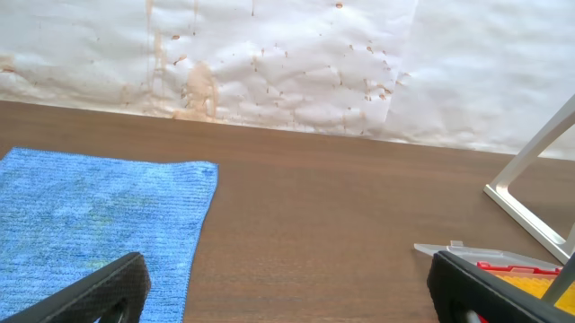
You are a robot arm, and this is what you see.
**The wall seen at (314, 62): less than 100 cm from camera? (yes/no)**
Yes.

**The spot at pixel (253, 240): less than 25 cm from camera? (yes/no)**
No.

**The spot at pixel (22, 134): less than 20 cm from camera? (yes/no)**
No.

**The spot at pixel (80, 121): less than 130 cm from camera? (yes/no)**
Yes.

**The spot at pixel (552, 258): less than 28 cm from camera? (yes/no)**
No.

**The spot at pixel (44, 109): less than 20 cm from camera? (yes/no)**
No.

